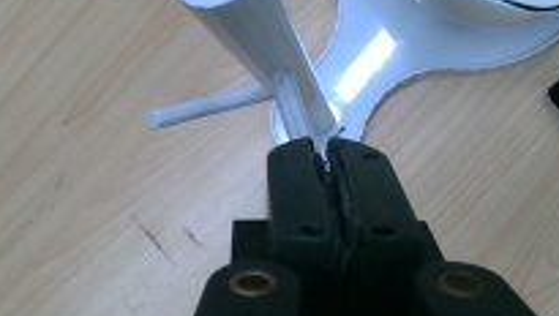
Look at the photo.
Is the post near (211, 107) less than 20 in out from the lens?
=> Yes
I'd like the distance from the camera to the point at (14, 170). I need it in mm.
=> About 403 mm
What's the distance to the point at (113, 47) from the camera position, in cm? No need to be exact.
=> About 40 cm
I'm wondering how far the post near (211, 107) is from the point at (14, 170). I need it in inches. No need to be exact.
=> About 9 in
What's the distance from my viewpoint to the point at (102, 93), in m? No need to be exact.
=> About 0.40 m
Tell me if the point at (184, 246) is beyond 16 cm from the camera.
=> Yes
